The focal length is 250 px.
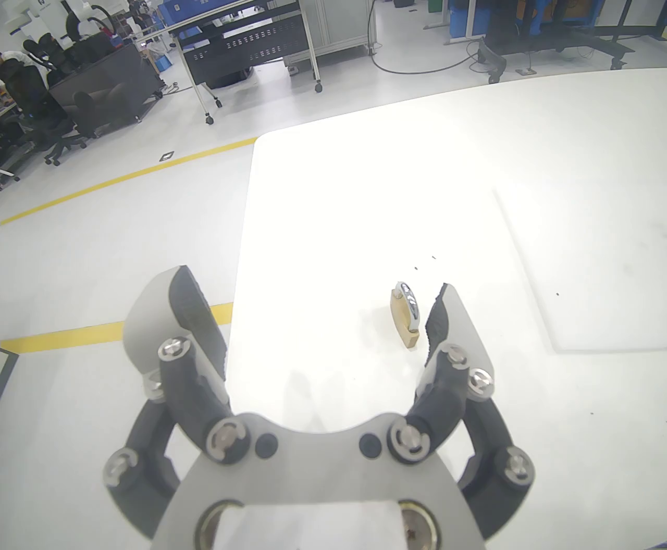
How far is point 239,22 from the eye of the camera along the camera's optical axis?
1966 mm

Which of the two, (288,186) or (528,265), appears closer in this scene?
(528,265)

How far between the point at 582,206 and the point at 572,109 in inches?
9.04

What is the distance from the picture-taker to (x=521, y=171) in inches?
12.02

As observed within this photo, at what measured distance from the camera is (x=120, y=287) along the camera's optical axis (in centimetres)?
137.4

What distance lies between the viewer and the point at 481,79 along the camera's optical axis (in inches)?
75.77

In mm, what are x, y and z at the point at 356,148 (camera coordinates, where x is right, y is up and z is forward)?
(54, 208, 406)

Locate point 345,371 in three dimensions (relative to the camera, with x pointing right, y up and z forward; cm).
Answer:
(1.9, -8.8, 22.6)

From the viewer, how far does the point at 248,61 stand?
2.168 metres

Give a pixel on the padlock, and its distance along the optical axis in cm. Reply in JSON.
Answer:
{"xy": [404, 316], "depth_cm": 20.3}

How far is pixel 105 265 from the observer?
1514mm

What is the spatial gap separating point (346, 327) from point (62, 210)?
3.093 metres

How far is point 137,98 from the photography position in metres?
2.733

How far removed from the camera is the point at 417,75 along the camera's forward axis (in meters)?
2.180

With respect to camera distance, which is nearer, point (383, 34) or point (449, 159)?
point (449, 159)

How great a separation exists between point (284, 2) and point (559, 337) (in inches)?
121.17

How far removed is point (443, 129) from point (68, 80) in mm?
3978

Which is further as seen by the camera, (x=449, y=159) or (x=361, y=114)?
(x=361, y=114)
